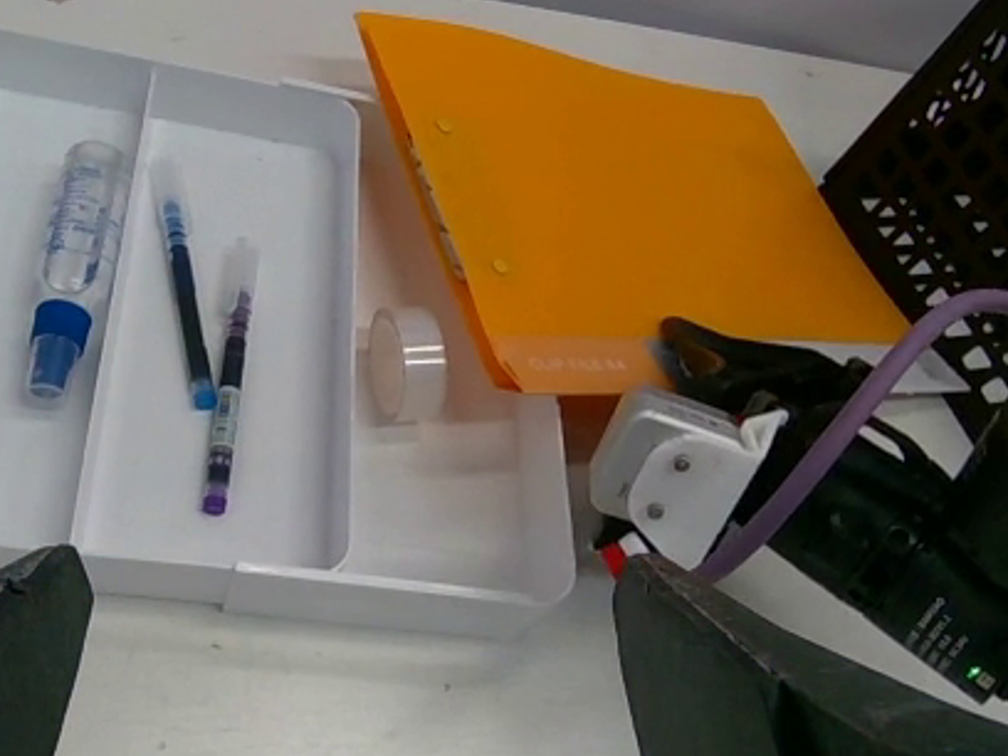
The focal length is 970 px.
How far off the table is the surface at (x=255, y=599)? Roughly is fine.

17 millimeters

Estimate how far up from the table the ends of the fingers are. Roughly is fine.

233 millimeters

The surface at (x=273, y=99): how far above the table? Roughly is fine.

31 millimeters

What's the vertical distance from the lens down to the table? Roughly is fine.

368 millimeters

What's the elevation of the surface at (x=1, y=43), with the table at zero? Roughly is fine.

32 millimeters

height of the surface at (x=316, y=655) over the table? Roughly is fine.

0 millimeters

